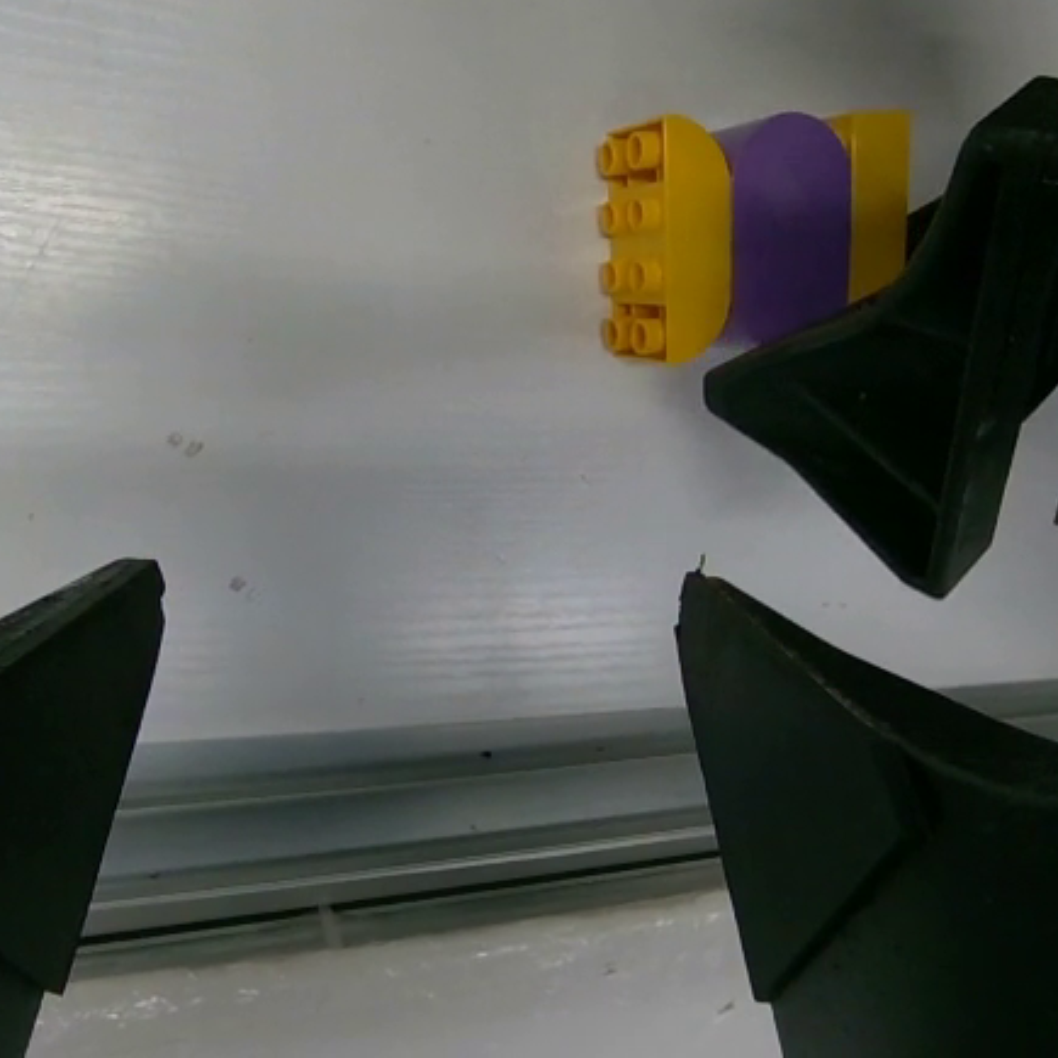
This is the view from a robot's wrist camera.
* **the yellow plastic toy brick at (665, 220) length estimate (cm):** 6.1
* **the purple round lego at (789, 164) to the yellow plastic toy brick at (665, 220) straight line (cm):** 3.9
